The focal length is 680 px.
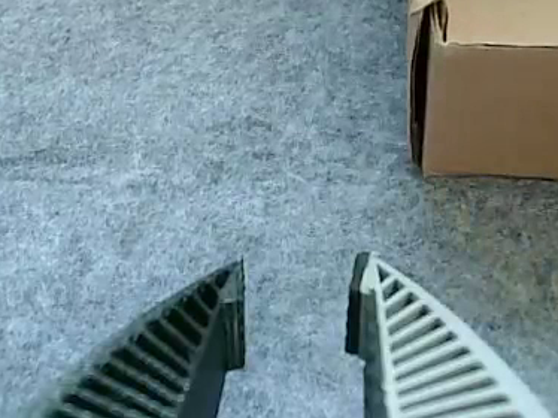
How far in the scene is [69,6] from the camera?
212 millimetres

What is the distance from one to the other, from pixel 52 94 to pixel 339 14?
8.9 centimetres

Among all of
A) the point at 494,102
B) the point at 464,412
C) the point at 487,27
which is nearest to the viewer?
the point at 464,412

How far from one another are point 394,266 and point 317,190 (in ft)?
0.094

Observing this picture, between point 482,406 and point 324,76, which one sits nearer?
point 482,406

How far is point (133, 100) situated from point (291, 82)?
4.6cm

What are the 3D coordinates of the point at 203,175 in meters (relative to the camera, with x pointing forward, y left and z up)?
(0.183, 0.020, 0.009)

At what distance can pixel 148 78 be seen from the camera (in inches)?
7.80

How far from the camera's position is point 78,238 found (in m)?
0.179

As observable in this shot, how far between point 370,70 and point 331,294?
6.7 cm

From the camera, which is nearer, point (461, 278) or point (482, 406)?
point (482, 406)

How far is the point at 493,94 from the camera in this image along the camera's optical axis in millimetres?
138

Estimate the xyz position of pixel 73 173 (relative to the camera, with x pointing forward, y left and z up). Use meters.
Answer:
(0.187, 0.057, 0.010)

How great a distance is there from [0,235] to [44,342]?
33 mm

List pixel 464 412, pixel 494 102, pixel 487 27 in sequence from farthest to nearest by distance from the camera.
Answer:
pixel 487 27, pixel 494 102, pixel 464 412

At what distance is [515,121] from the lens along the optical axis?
14.6 cm

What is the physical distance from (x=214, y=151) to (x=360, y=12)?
0.204 ft

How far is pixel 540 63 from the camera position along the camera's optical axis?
0.126 m

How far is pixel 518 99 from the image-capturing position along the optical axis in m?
0.138

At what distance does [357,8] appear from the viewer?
7.94 inches

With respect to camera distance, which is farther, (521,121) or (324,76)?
(324,76)

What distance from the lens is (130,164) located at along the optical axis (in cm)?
18.6

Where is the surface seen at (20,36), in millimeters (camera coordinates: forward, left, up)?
(209, 81, 54)
